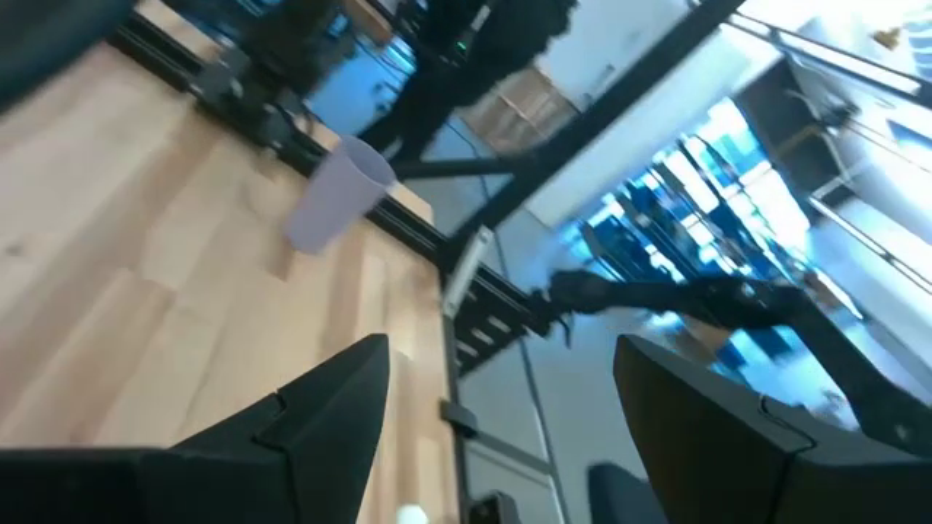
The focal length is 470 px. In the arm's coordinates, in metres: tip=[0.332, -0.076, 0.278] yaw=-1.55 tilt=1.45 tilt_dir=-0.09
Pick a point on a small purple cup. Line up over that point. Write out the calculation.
Small purple cup: pixel (335, 192)
Going straight down, the gripper lands: below the picture
Gap right in the picture: about -0.040 m
Gap up in the picture: about 0.401 m
Picture right, in the arm's axes = (cos(yaw), sin(yaw)) = (cos(-1.55), sin(-1.55)) = (0.021, -1.000)
Picture up, in the arm's axes = (-sin(yaw), cos(yaw)) = (1.000, 0.021)
Move = gap right * picture right + gap up * picture up = -0.040 * (0.021, -1.000) + 0.401 * (1.000, 0.021) = (0.400, 0.048) m
New position = tip + move = (0.332, -0.076) + (0.400, 0.048) = (0.732, -0.028) m
Length of the move = sqrt(0.400^2 + 0.048^2) = 0.403 m
Lined up before moving (within 0.02 m)? 0.403 >= 0.02, so no
